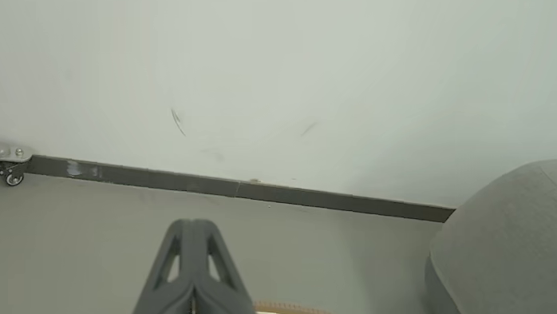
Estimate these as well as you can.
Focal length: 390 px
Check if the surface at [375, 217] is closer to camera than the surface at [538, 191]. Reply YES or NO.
NO
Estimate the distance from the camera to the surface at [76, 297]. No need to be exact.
58 cm
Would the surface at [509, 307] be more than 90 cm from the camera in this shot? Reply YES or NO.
NO
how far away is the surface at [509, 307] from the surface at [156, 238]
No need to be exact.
60 cm
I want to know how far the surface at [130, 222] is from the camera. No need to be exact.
76 cm
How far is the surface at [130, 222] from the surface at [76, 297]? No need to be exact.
21 cm
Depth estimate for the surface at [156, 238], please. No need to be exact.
75 cm
